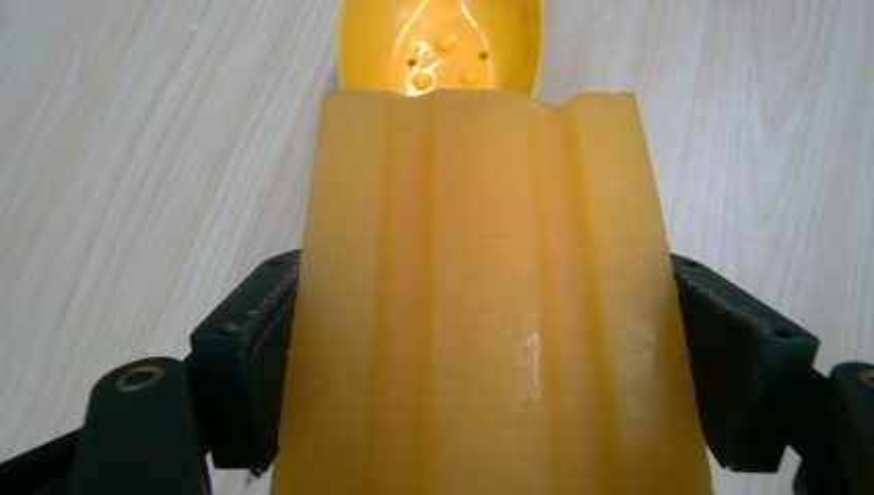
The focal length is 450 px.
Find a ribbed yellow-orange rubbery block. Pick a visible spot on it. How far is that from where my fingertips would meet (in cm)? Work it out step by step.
Where the fingertips would meet: at (475, 277), depth ≈ 11.4 cm
Ribbed yellow-orange rubbery block: at (489, 378), depth ≈ 7.3 cm
Ahead = object depth - fingertip depth = 7.3 - 11.4 = -4.1 cm
Right of the fingertips ≈ -0.1 cm
Down from the fingertips ≈ 1.4 cm
Straight-line distance = sqrt(ahead^2 + right^2 + down^2) = sqrt((-4.1)^2 + (-0.1)^2 + 1.4^2) = 4.3 cm
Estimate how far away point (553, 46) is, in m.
0.22
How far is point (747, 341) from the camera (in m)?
0.07
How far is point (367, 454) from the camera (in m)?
0.07
